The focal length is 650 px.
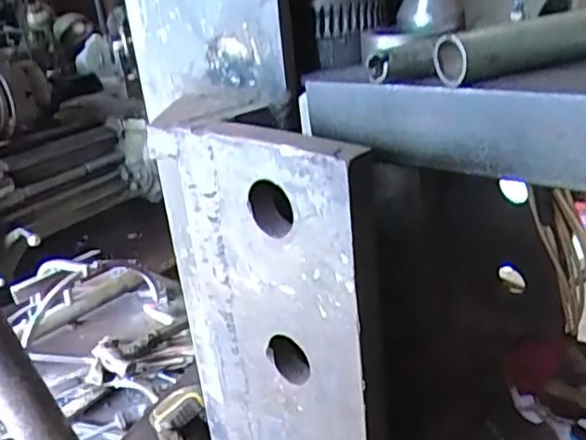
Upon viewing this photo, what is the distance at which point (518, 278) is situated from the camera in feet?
2.022

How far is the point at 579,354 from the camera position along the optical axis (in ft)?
1.866

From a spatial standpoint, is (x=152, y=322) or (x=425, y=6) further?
(x=152, y=322)

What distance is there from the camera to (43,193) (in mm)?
2275

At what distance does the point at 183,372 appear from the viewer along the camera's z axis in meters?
0.875

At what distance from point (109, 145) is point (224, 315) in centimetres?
222.4

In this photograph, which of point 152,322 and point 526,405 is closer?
point 526,405

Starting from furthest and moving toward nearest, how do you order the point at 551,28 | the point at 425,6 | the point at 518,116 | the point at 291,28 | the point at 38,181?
the point at 38,181, the point at 425,6, the point at 291,28, the point at 551,28, the point at 518,116

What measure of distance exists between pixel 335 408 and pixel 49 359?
625 millimetres

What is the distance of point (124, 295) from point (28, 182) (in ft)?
4.409

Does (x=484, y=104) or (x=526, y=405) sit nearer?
(x=484, y=104)

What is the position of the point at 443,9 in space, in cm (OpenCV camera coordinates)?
(10.7, -14.8, 45.7)

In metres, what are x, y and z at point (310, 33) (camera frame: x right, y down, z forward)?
(0.012, -0.126, 0.438)

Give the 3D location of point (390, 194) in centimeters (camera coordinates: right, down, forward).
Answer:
(8.5, -2.2, 56.1)

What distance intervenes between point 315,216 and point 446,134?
90mm

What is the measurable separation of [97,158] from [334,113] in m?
2.195

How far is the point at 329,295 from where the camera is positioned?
331 mm

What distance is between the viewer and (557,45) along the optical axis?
361mm

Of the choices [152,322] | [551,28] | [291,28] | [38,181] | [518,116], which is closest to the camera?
[518,116]

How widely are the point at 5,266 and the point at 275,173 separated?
80.19 inches

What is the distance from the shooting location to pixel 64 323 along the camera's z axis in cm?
100.3

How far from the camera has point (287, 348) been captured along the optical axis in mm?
377

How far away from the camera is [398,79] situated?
363mm
